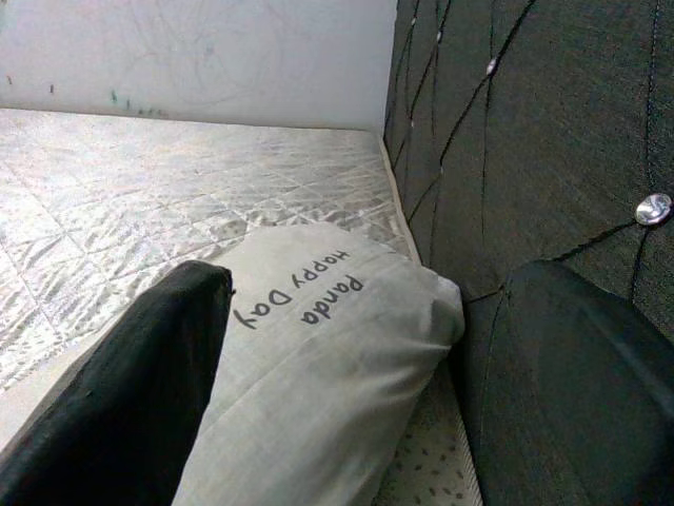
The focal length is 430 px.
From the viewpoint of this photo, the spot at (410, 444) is 46.4 cm away.
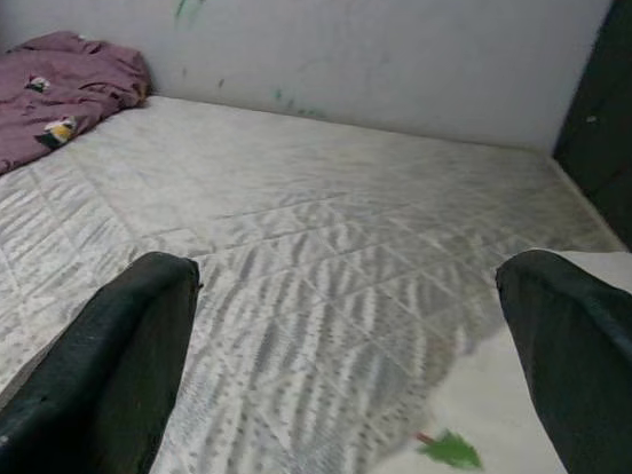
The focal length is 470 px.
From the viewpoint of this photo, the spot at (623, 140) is 101.0 cm away.
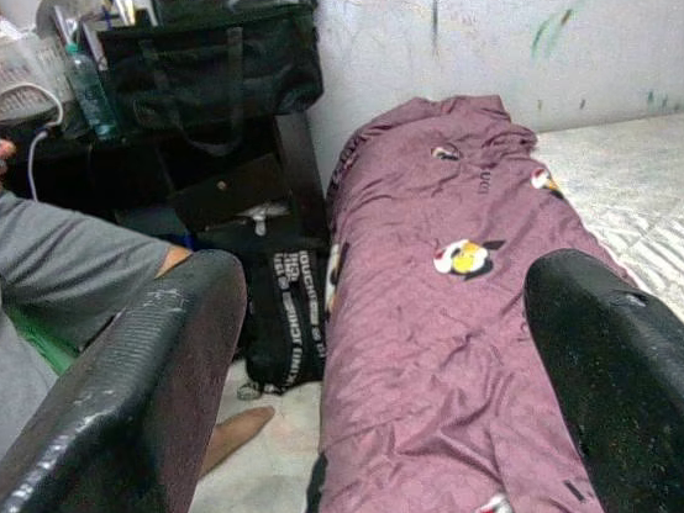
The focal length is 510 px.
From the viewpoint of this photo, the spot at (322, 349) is 124.6 cm away.
